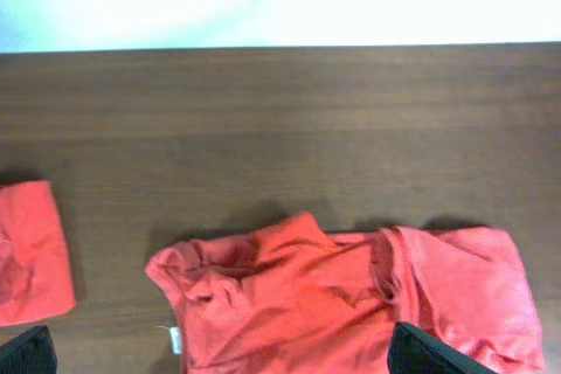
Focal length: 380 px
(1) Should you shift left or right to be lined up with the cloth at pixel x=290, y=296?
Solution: right
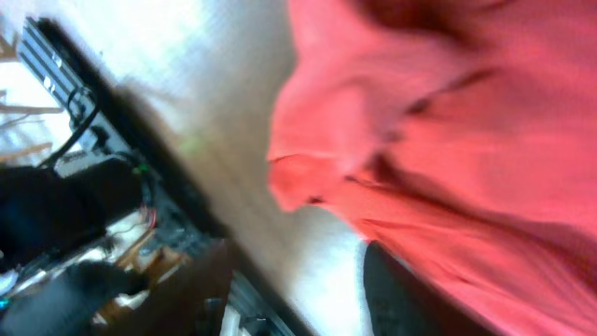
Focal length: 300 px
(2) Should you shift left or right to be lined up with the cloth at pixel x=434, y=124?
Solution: right
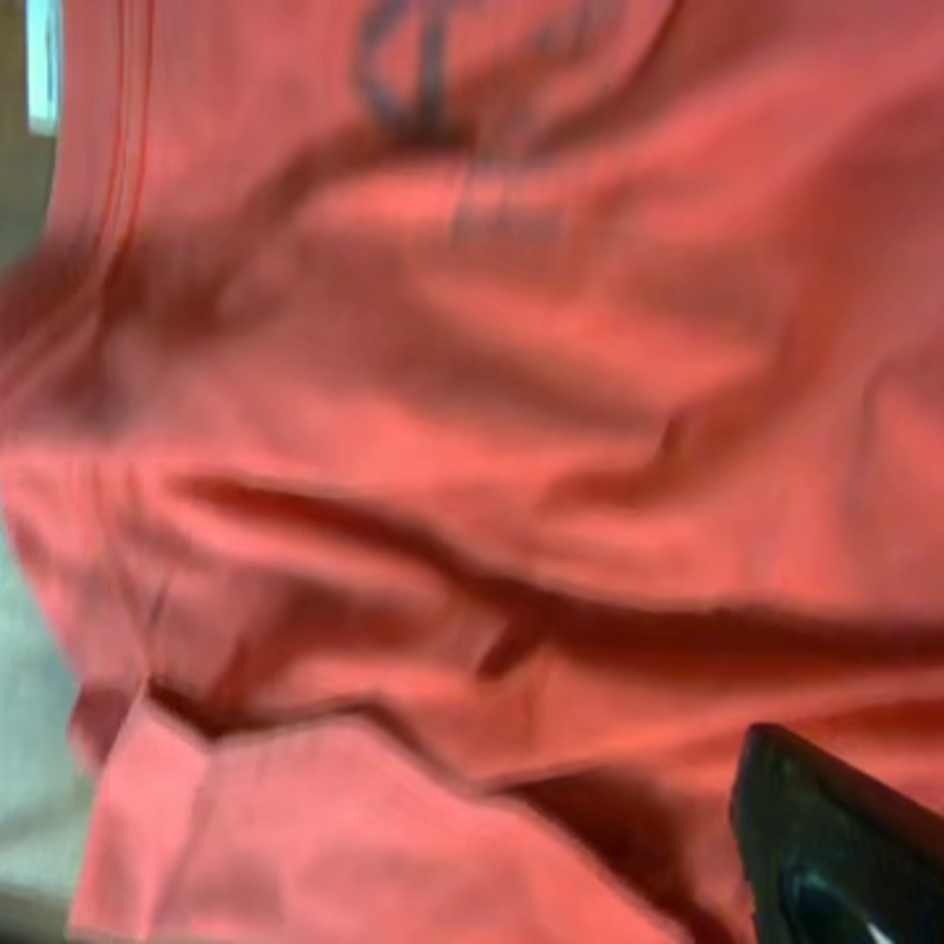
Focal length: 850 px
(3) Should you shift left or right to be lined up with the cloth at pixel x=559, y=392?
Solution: right
